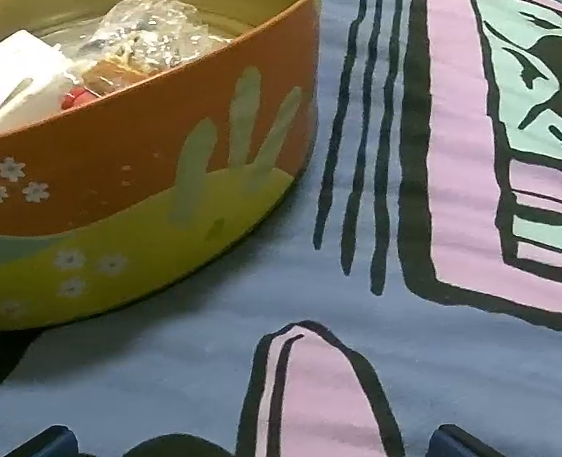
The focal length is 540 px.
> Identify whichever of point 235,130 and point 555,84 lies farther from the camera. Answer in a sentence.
I think point 555,84.
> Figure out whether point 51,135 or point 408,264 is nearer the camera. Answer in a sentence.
I'd say point 51,135.
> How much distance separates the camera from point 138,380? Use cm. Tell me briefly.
Somewhere near 16.9 cm.
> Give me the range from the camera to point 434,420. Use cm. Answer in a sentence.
Point 434,420 sits about 15.6 cm away.
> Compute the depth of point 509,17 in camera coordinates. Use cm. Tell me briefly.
Close to 35.9 cm.
